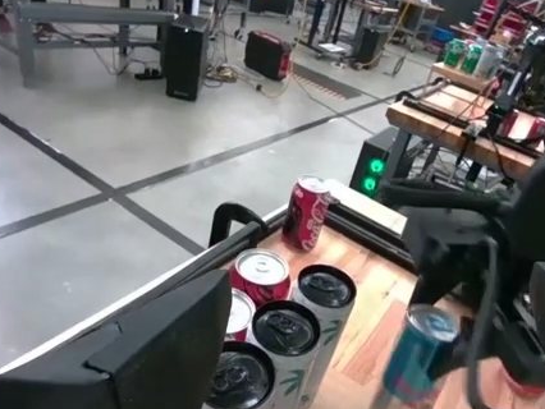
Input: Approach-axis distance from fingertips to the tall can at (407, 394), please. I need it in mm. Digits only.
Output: 181
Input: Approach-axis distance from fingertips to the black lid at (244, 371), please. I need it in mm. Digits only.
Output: 129
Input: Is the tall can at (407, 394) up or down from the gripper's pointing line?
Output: down
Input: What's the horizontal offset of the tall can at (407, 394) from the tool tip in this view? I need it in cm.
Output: right 5.4
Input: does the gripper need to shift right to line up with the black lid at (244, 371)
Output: no
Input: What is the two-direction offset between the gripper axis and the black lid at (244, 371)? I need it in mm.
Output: left 69 / down 137
